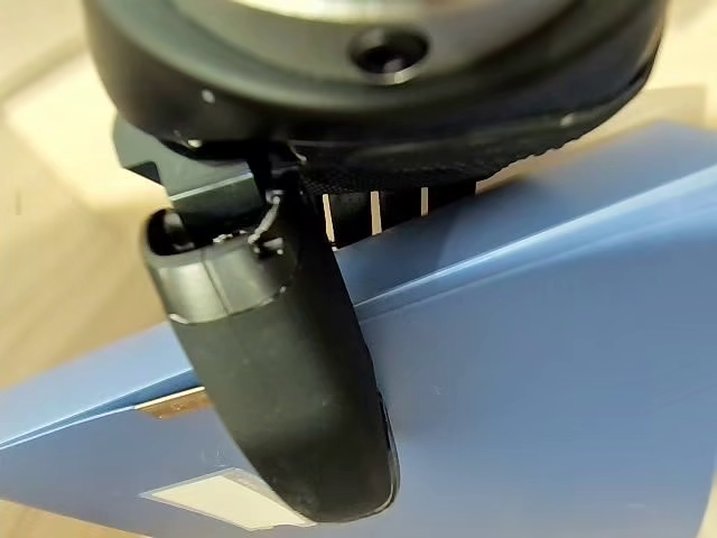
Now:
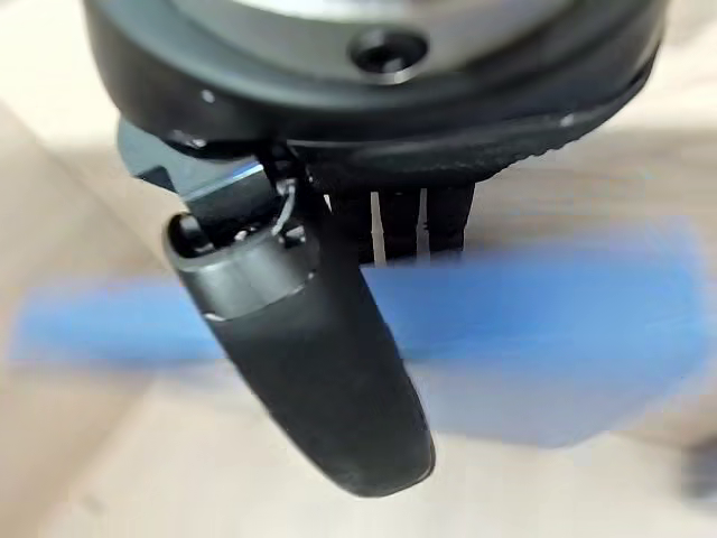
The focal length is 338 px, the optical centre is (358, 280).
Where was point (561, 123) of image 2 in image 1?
on the gripper
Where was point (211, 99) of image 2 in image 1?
on the gripper
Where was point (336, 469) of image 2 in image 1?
on the gripper
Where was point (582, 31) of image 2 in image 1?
on the gripper
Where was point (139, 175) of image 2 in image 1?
on the gripper
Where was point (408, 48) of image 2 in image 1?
on the gripper
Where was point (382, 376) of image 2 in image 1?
on the gripper
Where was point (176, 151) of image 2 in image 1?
on the gripper
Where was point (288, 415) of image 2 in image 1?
on the gripper
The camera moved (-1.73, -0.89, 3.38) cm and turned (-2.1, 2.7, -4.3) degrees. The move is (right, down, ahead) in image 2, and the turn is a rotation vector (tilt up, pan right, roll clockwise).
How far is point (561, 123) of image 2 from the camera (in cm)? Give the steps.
Same point in image 1: it moves with the camera, so can't triangulate
Estimated depth: about 6.1 cm
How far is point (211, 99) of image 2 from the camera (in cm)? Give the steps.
Same point in image 1: it moves with the camera, so can't triangulate
Estimated depth: about 5.5 cm
